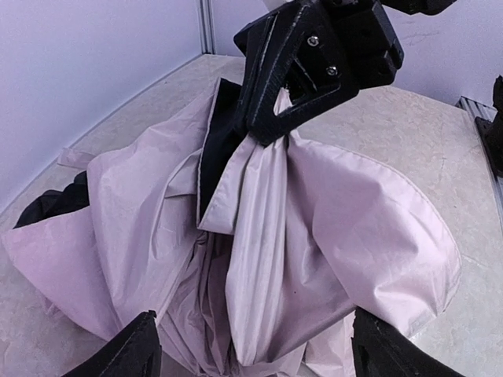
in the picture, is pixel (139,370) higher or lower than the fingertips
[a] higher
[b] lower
b
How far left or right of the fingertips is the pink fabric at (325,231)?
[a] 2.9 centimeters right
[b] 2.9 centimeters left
a
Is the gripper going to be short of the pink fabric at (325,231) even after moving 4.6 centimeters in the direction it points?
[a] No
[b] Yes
a
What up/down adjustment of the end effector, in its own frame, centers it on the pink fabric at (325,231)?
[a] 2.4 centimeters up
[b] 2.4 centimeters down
a
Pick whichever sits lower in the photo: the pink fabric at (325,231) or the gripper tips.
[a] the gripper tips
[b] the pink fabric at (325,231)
a
